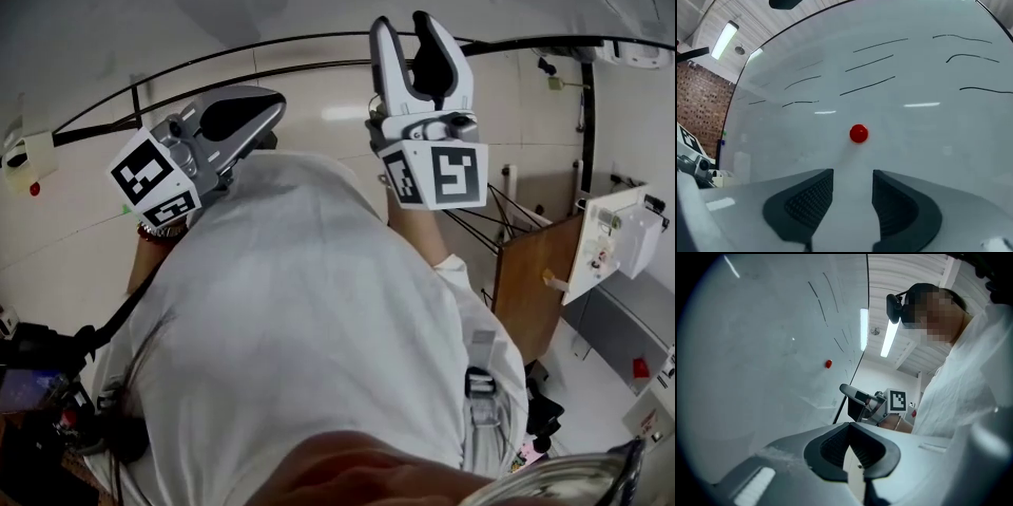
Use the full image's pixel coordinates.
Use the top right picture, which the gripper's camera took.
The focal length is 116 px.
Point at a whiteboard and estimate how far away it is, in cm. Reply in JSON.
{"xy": [950, 140], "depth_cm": 12.4}
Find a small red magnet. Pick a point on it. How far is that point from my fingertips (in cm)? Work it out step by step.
Where the fingertips would meet: at (844, 168), depth ≈ 10.7 cm
Small red magnet: at (859, 134), depth ≈ 16.9 cm
Forward = object depth - fingertip depth = 16.9 - 10.7 = 6.2 cm
Right of the fingertips ≈ 1.9 cm
Down from the fingertips ≈ -2.3 cm
Straight-line distance = sqrt(forward^2 + right^2 + down^2) = sqrt(6.2^2 + 1.9^2 + (-2.3)^2) = 6.9 cm
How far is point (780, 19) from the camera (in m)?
1.382
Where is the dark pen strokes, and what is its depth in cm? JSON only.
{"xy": [869, 86], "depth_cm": 19.2}
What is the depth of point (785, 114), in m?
0.246
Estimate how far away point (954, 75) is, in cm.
14.4
